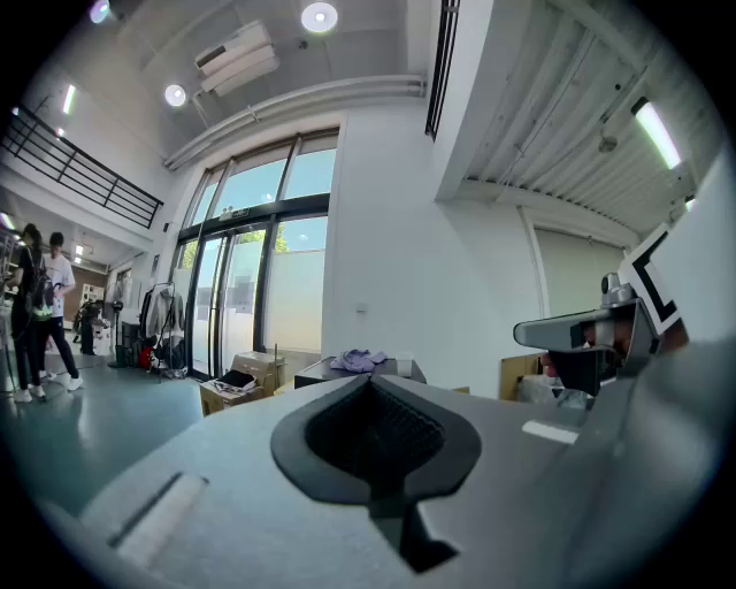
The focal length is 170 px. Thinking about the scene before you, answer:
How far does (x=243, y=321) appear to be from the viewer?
2038mm

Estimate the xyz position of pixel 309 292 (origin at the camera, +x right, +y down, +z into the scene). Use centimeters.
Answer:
(-65.9, 2.0, 198.9)

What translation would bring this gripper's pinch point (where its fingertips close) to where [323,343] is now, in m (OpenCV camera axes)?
(-0.397, 0.431, 1.431)

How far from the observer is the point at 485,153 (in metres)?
1.332

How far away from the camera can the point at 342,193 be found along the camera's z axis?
1821 millimetres

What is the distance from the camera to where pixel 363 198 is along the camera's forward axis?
70.24 inches

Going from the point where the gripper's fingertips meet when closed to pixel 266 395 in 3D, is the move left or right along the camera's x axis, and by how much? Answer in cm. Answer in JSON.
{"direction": "left", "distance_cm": 93.1}

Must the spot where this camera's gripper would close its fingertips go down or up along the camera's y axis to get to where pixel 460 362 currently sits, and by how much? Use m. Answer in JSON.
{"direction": "down", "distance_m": 0.608}

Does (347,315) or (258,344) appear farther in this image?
(258,344)

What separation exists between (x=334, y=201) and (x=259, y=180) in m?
1.942

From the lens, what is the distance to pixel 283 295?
202.6 cm

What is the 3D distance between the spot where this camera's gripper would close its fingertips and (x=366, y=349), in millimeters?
1479

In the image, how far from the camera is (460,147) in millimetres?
1066

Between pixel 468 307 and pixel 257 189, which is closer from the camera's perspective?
pixel 468 307

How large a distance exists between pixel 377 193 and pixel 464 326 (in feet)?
5.381

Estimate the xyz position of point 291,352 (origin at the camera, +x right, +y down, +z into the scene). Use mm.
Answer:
(-869, 722, 1877)

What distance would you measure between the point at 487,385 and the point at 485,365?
21.0 cm

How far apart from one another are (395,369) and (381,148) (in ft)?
8.315

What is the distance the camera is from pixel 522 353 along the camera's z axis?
133.8cm

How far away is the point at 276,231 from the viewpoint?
2198mm

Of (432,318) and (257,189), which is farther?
(257,189)

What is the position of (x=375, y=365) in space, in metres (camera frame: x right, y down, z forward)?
(0.055, 0.430, 0.955)

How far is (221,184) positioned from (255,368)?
3.635 meters

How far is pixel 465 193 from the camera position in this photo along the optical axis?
166.3 centimetres

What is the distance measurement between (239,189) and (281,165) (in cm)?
90.5

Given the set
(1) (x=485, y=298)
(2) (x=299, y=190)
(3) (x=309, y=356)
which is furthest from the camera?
(2) (x=299, y=190)

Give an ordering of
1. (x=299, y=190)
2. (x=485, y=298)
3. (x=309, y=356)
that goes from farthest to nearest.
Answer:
(x=299, y=190) → (x=309, y=356) → (x=485, y=298)
